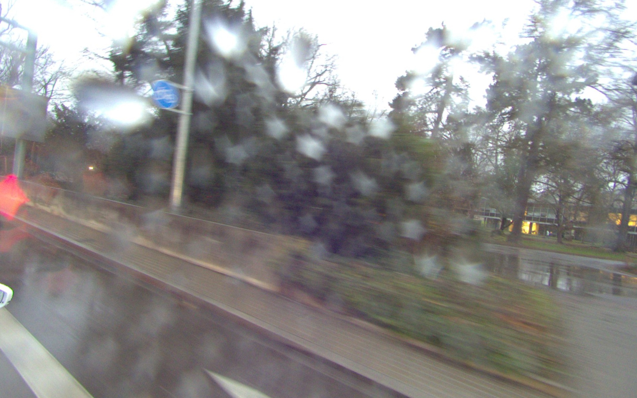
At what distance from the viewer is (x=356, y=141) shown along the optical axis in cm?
567

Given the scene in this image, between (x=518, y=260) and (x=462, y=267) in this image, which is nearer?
(x=462, y=267)

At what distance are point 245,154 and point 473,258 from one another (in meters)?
6.91

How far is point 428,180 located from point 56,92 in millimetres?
19265

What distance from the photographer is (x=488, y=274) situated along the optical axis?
20.8 ft

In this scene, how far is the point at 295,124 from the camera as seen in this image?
5.99m

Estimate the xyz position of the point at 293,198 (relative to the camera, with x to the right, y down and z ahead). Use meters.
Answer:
(-0.52, -0.17, 6.35)

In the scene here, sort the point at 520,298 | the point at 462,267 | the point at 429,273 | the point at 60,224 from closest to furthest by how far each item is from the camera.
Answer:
the point at 520,298 → the point at 429,273 → the point at 462,267 → the point at 60,224

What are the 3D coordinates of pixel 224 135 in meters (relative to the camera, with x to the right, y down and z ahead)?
(-3.03, -2.21, 10.33)

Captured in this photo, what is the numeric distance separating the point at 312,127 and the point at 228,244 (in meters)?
2.50

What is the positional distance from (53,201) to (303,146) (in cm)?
872

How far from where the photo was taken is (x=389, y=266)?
4.96m

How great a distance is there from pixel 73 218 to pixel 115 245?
2759mm

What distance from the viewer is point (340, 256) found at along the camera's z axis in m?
5.95

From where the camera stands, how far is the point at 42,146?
16621 mm

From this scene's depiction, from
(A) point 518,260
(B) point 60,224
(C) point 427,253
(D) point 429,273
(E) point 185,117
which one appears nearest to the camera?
(D) point 429,273

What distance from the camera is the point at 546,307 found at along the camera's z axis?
5.65 m

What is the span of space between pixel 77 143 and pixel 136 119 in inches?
513

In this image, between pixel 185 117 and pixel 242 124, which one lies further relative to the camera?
pixel 242 124

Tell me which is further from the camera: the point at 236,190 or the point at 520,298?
the point at 236,190

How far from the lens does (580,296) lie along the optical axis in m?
7.78

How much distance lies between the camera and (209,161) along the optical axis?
9.44 metres

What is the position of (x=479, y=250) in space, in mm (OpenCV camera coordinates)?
(3705, 961, 7584)
